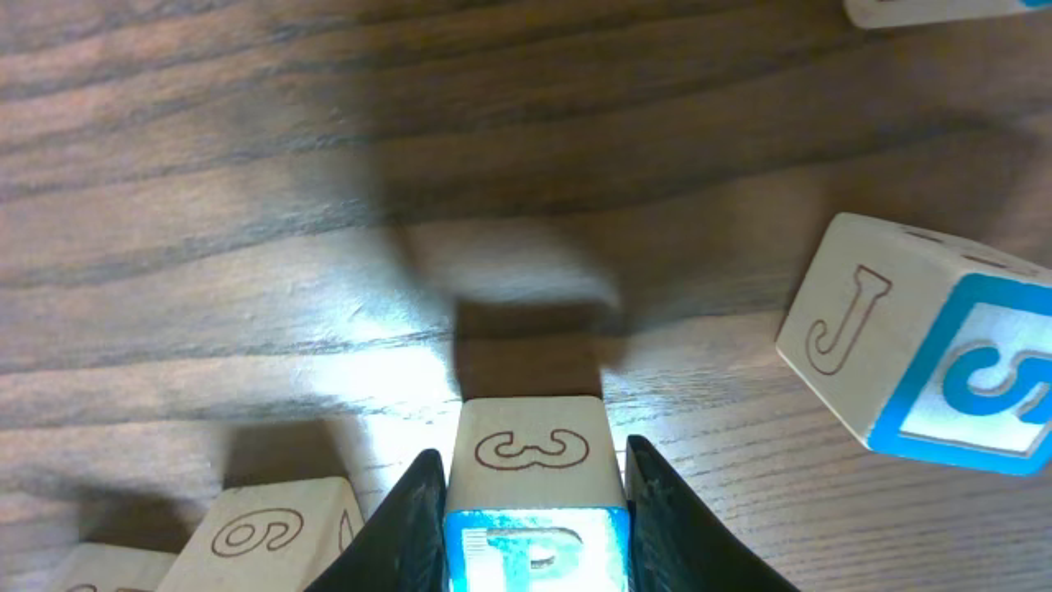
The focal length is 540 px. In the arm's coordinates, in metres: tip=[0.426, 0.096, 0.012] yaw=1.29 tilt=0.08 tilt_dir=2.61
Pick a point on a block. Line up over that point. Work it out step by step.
Block: pixel (914, 337)
Where the gripper would land: (519, 489)
Gap right in the picture: about 0.056 m
Gap up in the picture: about 0.034 m
Picture right, in the arm's axes = (cos(yaw), sin(yaw)) = (cos(1.29), sin(1.29)) = (0.277, 0.961)
Picture up, in the arm's axes = (-sin(yaw), cos(yaw)) = (-0.961, 0.277)
Move = gap right * picture right + gap up * picture up = 0.056 * (0.277, 0.961) + 0.034 * (-0.961, 0.277) = (-0.017, 0.063) m
New position = tip + move = (0.426, 0.096) + (-0.017, 0.063) = (0.409, 0.159) m
Distance to move = sqrt((-0.017)^2 + 0.063^2) = 0.065 m
Lined up already (within 0.02 m)? 0.065 >= 0.02, so no
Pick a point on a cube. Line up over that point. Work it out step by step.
Cube: pixel (275, 531)
Where the gripper would land: (519, 489)
Gap right in the picture: about -0.048 m
Gap up in the picture: about -0.015 m
Picture right, in the arm's axes = (cos(yaw), sin(yaw)) = (cos(1.29), sin(1.29)) = (0.277, 0.961)
Picture up, in the arm's axes = (-sin(yaw), cos(yaw)) = (-0.961, 0.277)
Move = gap right * picture right + gap up * picture up = -0.048 * (0.277, 0.961) + (-0.015) * (-0.961, 0.277) = (0.001, -0.050) m
New position = tip + move = (0.426, 0.096) + (0.001, -0.050) = (0.427, 0.046) m
Distance to move = sqrt(0.001^2 + (-0.050)^2) = 0.050 m
Lined up already (within 0.02 m)? 0.050 >= 0.02, so no
